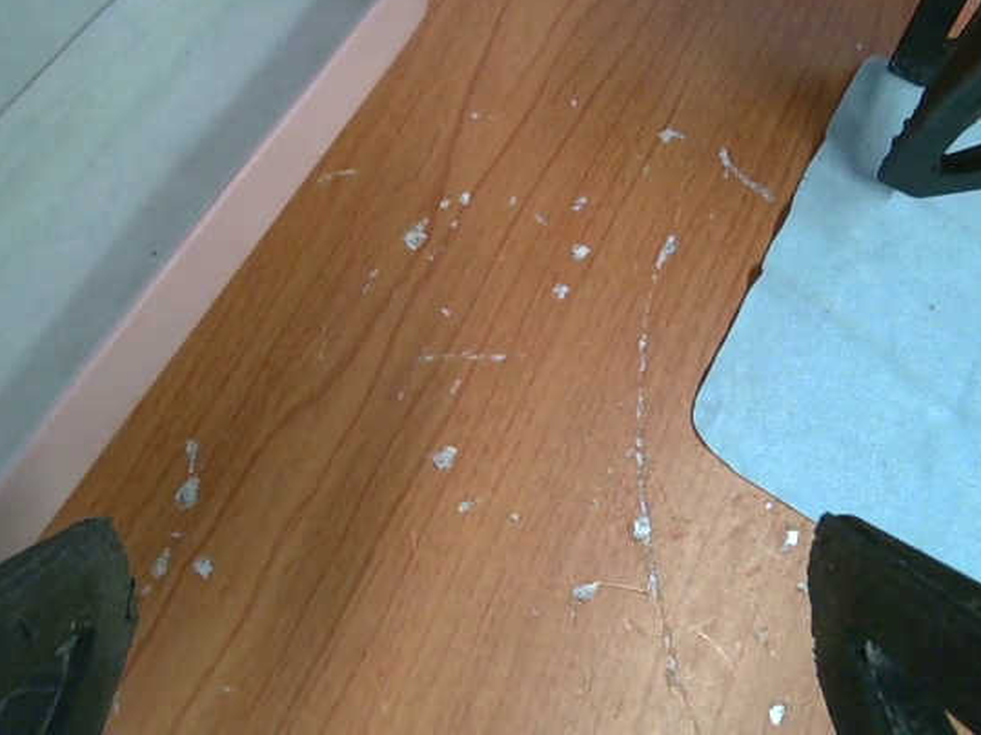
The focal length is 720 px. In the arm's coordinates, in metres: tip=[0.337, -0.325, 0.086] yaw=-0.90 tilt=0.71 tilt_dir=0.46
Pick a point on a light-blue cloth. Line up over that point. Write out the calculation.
Light-blue cloth: at (872, 393)
Where the gripper would land: (410, 529)
Error right in the image ≈ 0.126 m
Error up in the image ≈ 0.034 m
Image right, in the arm's axes = (cos(yaw), sin(yaw)) = (cos(-0.90), sin(-0.90)) = (0.622, -0.783)
Image up, in the arm's axes = (-sin(yaw), cos(yaw)) = (0.783, 0.622)
Move = error right × image right + error up × image up = 0.126 × (0.622, -0.783) + 0.034 × (0.783, 0.622) = (0.105, -0.078) m
Goal = tip + move = (0.337, -0.325) + (0.105, -0.078) = (0.442, -0.403) m
Length of the move = √(0.105² + (-0.078)²) = 0.131 m
Lined up to begin with (within 0.02 m)? 0.131 ≥ 0.02, so no
